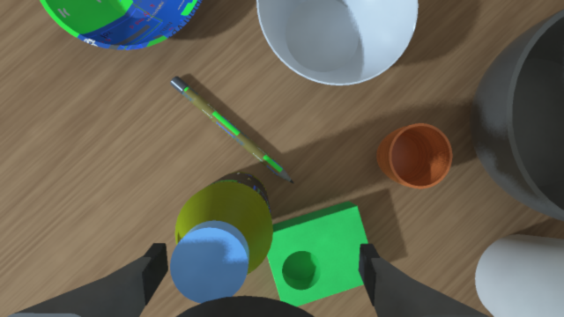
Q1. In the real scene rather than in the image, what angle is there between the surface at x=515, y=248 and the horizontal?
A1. 81 deg.

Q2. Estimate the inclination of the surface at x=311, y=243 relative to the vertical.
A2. 90 deg.

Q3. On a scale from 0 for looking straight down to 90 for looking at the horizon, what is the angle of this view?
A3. 4 deg.

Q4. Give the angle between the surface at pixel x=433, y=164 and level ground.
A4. 83 deg.

